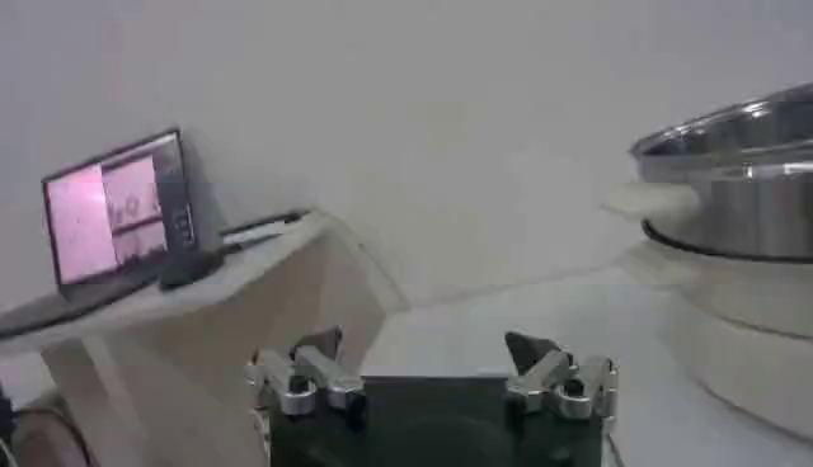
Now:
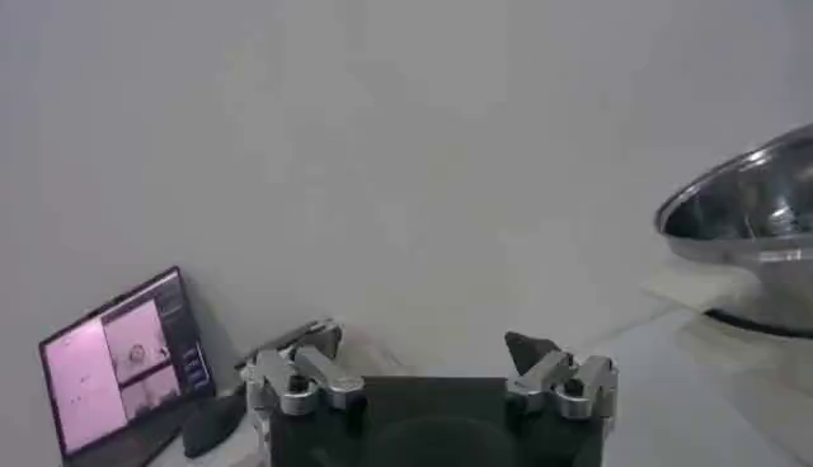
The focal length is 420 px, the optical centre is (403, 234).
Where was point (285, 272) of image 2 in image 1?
[280, 153]
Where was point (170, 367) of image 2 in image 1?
[161, 223]
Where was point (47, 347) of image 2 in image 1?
[49, 185]
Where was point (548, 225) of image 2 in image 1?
[543, 152]
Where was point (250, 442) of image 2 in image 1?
[218, 285]
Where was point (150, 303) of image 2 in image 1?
[148, 159]
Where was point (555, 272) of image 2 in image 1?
[540, 200]
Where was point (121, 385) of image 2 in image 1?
[114, 231]
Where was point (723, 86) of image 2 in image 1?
[759, 36]
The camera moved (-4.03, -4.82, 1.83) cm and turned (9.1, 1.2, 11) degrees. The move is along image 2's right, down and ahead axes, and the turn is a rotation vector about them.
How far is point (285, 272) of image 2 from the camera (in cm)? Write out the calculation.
Same point in image 1: (280, 153)
Lens distortion: small
Without the rotation = (280, 153) rotated by (-9.1, -1.2, -11) degrees = (265, 245)
Shift in y = 245 − 272 = -27 px
Pixels from centre = 245 − 234 = 11 px
Depth = (focal length × move down − pixels from centre × move ahead) ÷ shift = (420 × (-4.82) − 11 × 1.83) ÷ (-27) = (-2024.4 − 20.13) ÷ (-27) = -2044.53 ÷ (-27) = 75.7 cm
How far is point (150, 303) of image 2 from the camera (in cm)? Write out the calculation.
Same point in image 1: (148, 159)
Lens distortion: small
Without the rotation = (148, 159) rotated by (-9.1, -1.2, -11) degrees = (134, 276)
Shift in y = 276 − 303 = -27 px
Pixels from centre = 276 − 234 = 42 px
Depth = (focal length × move down − pixels from centre × move ahead) ÷ shift = (420 × (-4.82) − 42 × 1.83) ÷ (-27) = (-2024.4 − 76.86) ÷ (-27) = -2101.26 ÷ (-27) = 77.8 cm
